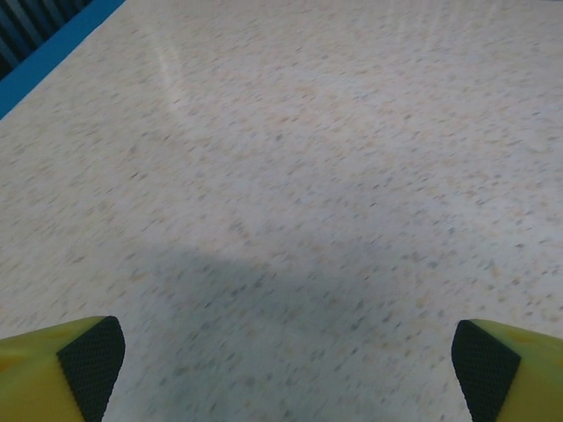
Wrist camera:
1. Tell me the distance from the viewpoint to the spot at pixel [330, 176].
22.2 centimetres
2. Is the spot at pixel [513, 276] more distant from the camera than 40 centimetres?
no
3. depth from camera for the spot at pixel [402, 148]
23.4 centimetres
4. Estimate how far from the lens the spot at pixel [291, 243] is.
19.6 centimetres
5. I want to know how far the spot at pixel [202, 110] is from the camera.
26.6 centimetres
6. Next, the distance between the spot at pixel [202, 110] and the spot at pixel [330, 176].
11.7 centimetres
